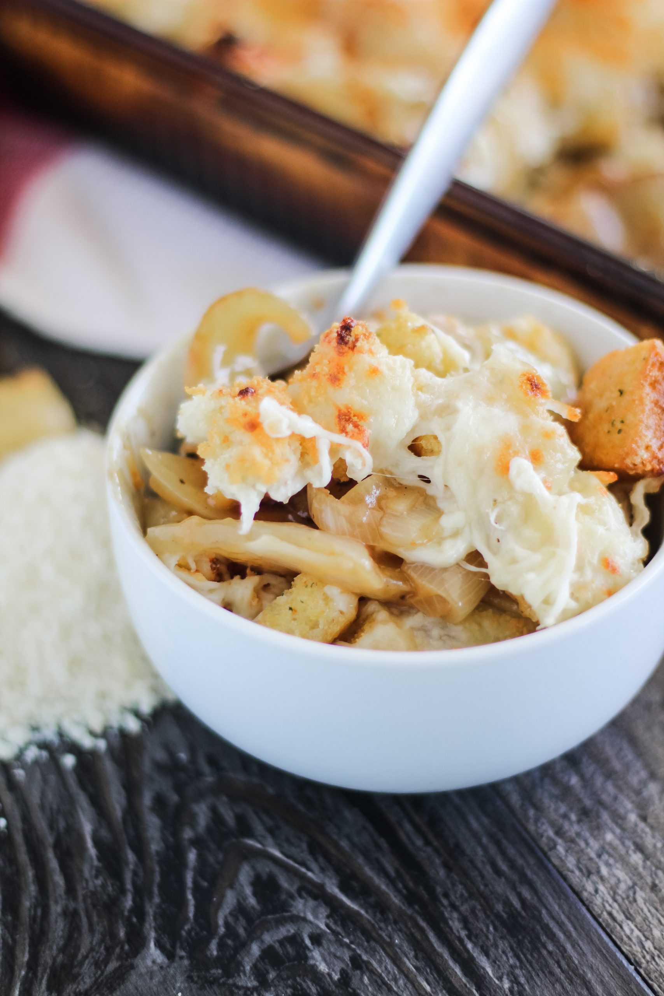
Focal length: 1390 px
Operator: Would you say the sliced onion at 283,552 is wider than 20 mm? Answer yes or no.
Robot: no
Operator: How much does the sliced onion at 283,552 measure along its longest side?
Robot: 52 mm
